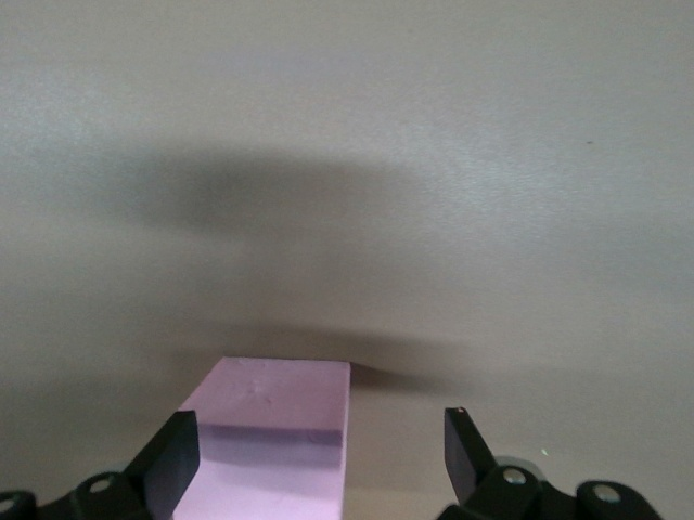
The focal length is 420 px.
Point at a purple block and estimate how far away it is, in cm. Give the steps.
Position in the image: (271, 414)
Edges: (200, 438), (345, 443)
Size in the image = √((345 - 200)² + (443 - 438)²) = 145 px
Actual size ≈ 5.2 cm
Depth = focal length · actual size / size in the image = 420 · 5.2 / 145 = 15.1 cm
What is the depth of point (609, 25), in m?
0.17
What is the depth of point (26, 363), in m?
0.21
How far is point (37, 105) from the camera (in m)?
0.19
